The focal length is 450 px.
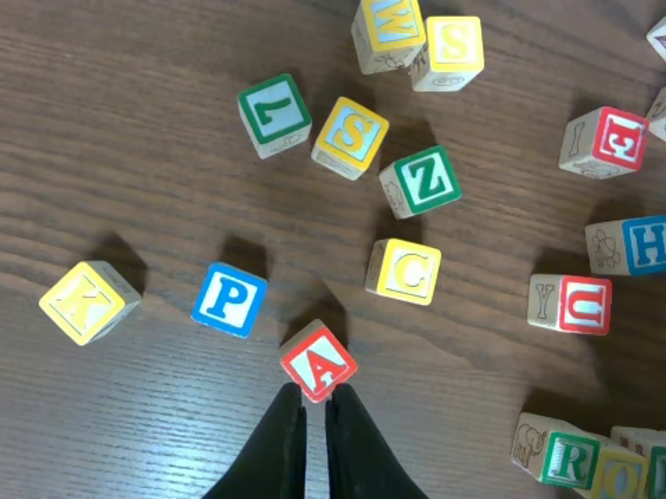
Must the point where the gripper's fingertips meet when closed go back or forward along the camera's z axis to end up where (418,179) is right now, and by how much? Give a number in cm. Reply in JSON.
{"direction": "forward", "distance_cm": 14.2}

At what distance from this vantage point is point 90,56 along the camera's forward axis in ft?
0.800

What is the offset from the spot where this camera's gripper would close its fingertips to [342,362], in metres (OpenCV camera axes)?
(0.010, 0.023, 0.133)

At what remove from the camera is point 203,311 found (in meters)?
0.219

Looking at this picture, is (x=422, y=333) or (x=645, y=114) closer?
(x=422, y=333)

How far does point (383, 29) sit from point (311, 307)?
0.154m

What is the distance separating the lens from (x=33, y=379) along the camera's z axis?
23.5 centimetres

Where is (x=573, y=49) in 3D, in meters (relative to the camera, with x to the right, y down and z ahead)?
(0.149, -0.125, 0.285)

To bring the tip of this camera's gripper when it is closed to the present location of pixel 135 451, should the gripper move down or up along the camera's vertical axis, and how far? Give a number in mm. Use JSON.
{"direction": "down", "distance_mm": 77}

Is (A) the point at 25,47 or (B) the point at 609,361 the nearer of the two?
(A) the point at 25,47

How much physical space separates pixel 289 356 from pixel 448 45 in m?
0.183

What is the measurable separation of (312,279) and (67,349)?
0.459ft

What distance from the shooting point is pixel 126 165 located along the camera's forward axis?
0.804 ft

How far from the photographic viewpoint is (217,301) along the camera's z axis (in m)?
0.220

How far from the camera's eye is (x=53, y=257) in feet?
0.780

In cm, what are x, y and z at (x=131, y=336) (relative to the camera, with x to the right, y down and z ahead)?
(-11.1, 4.8, 24.3)

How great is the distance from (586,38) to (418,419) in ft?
0.841

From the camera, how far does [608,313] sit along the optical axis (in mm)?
250

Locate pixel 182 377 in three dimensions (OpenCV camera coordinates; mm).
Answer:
(-84, 71, 246)

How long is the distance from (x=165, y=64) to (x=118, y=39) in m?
0.029

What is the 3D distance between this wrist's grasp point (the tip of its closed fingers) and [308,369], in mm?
134

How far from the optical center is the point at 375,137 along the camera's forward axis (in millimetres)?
234

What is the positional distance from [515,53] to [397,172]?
0.120m

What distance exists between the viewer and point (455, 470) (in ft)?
0.874

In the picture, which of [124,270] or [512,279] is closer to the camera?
[124,270]
